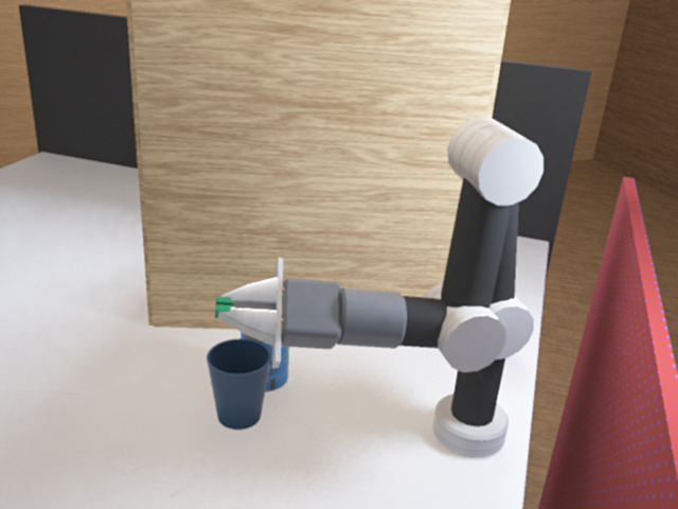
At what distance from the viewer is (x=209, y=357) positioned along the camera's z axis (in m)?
0.841

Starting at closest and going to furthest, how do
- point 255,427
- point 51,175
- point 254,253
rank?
point 255,427 → point 254,253 → point 51,175

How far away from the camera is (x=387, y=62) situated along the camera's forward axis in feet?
2.939

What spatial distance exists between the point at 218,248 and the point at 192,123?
0.188 meters

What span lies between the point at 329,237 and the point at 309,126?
0.167m

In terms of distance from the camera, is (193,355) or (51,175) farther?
(51,175)

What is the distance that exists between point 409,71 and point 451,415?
1.461 feet

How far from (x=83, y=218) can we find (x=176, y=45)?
0.642m

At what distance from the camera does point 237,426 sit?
858 millimetres

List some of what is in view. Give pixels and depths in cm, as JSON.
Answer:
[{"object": "cup", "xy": [238, 389], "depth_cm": 82.3}]

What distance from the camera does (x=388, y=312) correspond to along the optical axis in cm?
70.6

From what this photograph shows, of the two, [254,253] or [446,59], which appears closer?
[446,59]

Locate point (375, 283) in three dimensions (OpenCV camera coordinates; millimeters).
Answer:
(55, 44, 1041)

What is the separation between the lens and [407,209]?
3.245 ft

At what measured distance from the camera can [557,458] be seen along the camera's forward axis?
5.055ft

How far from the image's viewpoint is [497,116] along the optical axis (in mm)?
1371

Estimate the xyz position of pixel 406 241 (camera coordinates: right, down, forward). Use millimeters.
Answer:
(99, -19, 1011)

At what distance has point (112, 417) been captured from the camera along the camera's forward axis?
86.8 centimetres
